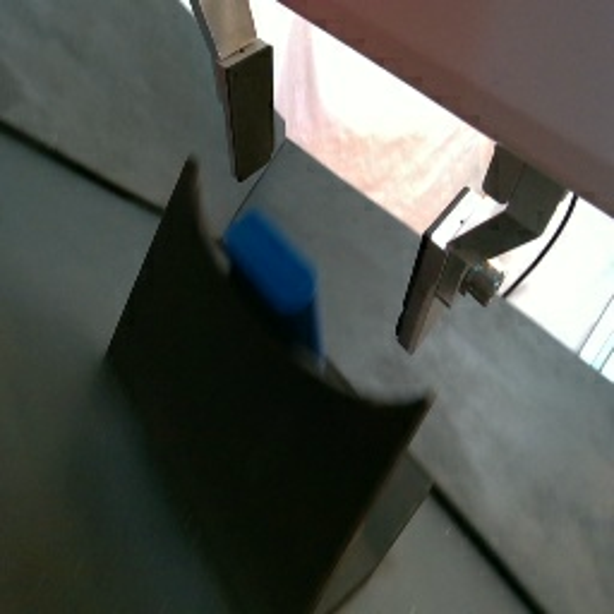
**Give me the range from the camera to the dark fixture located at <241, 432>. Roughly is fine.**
The dark fixture located at <241, 432> appears at a camera distance of 12 centimetres.

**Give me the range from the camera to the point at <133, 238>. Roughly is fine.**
The point at <133, 238> appears at a camera distance of 30 centimetres.

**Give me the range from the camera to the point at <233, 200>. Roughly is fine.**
The point at <233, 200> appears at a camera distance of 49 centimetres.

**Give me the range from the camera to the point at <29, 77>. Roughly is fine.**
The point at <29, 77> appears at a camera distance of 29 centimetres.

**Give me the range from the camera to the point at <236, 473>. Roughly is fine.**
The point at <236, 473> appears at a camera distance of 12 centimetres.

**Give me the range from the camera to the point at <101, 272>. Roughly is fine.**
The point at <101, 272> appears at a camera distance of 22 centimetres.

